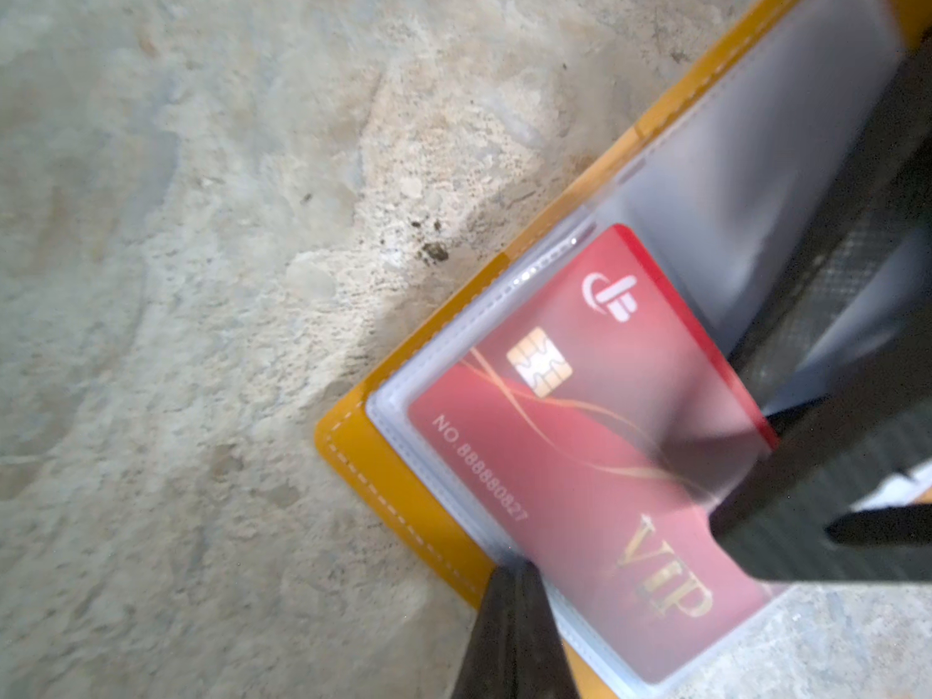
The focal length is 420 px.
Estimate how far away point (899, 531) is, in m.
0.063
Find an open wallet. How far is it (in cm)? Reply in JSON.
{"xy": [400, 506], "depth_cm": 9.0}
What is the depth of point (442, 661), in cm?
9.6
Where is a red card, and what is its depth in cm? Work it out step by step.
Location: (582, 434)
Opposite edges: (509, 313), (762, 606)
Size in pixels = √((762 - 509)² + (606 - 313)²) = 387 px
Real size ≈ 7.9 cm
Depth = focal length × real size / size in pixels = 420 × 7.9 / 387 = 8.6 cm
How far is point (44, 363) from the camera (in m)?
0.081
